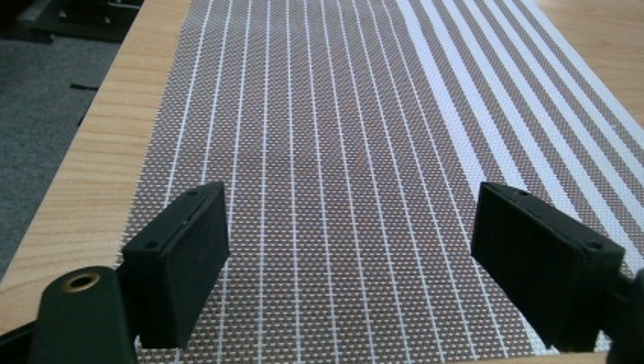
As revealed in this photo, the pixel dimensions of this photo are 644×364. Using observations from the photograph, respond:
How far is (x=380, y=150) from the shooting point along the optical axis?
0.168 metres

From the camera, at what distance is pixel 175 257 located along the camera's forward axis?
0.066 metres

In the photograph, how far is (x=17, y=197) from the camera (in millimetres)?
739

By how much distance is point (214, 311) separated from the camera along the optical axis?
0.113m

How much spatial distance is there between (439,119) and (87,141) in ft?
0.583

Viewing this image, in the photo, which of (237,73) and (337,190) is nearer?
(337,190)

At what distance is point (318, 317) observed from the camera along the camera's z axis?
0.118 metres

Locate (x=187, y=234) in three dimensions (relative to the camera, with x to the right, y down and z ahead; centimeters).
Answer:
(-2.9, 1.2, 7.1)

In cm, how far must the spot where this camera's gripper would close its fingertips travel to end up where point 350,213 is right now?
3.3

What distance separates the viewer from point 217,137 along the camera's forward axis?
0.155 metres

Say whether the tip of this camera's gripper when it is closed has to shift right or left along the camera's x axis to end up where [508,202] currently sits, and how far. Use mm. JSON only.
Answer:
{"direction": "right", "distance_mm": 37}

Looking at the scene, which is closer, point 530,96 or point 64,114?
point 530,96

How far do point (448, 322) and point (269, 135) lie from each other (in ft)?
0.368

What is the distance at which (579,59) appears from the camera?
0.860ft

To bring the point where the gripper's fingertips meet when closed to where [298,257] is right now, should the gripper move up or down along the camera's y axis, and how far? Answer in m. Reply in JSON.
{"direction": "down", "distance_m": 0.023}

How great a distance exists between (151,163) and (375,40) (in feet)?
0.544

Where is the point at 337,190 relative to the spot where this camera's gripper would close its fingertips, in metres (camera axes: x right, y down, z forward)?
(-0.003, -0.003, 0.038)

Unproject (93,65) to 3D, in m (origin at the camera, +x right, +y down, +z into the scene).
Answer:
(-0.702, -0.358, 1.008)

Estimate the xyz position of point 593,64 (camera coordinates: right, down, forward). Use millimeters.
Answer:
(220, -94, 263)

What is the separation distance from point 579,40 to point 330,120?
264 millimetres

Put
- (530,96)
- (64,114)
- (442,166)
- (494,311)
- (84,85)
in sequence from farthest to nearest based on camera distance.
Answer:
1. (84,85)
2. (64,114)
3. (530,96)
4. (442,166)
5. (494,311)

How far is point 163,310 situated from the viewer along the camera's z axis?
0.214 ft

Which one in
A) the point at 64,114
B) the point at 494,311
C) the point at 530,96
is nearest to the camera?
the point at 494,311

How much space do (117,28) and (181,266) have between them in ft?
4.376

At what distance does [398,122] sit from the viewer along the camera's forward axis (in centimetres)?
18.3

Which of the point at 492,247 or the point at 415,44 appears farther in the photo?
the point at 415,44

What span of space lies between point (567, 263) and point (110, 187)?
0.150m
